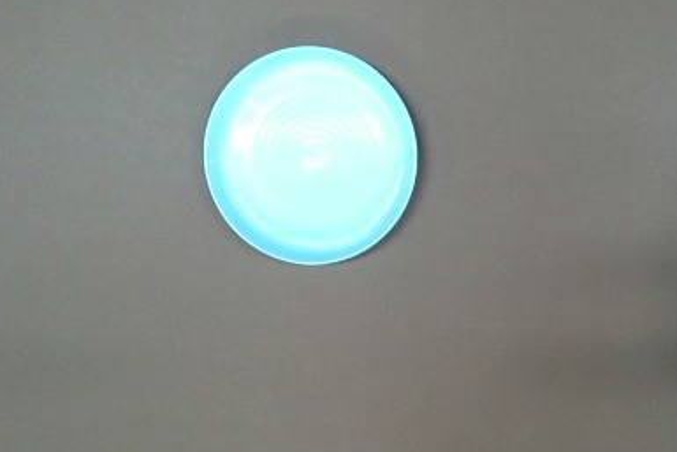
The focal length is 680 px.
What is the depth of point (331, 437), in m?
0.64
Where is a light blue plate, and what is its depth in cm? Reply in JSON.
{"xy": [308, 132], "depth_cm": 59.2}
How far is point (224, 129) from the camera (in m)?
0.59
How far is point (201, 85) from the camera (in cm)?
59.5
